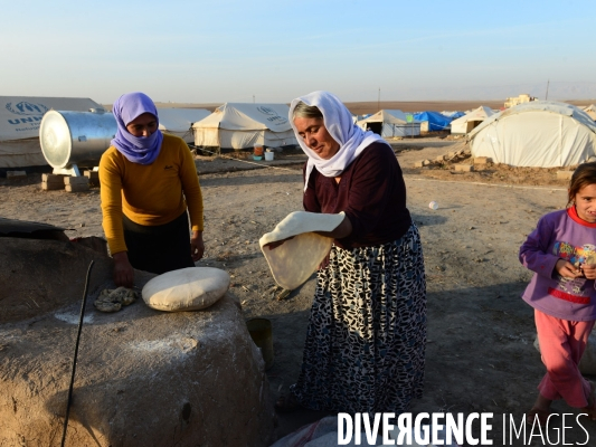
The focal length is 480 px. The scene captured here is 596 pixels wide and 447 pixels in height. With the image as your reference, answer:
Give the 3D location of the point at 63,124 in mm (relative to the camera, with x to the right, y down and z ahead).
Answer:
(-5476, -2307, 11075)

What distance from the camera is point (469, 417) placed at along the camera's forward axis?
2688mm

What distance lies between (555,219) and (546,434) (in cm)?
116

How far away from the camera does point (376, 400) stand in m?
2.54

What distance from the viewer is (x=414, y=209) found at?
8319mm

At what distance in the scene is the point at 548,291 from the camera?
2.47 meters

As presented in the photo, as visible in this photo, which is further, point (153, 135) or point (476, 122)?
point (476, 122)

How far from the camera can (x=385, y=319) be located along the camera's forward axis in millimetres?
2380

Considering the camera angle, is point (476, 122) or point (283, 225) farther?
point (476, 122)

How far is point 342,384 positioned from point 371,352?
28 centimetres

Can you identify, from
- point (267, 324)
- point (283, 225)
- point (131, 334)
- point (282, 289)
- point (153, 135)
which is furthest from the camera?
point (282, 289)

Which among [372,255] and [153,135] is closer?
[372,255]

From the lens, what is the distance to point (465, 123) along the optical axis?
29000 mm

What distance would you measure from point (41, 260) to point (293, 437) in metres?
1.55

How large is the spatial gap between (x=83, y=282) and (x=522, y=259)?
7.58 feet

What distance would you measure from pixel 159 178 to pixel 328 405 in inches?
63.6

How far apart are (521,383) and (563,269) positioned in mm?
1107

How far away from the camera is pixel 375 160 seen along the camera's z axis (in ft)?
6.62

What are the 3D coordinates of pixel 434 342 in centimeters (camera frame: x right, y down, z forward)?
(103, 90, 363)

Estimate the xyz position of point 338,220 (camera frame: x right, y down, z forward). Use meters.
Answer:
(0.15, -0.01, 1.82)

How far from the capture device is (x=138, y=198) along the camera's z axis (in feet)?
9.21

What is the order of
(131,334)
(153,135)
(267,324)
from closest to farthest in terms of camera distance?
1. (131,334)
2. (153,135)
3. (267,324)

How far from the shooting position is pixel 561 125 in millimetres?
14374
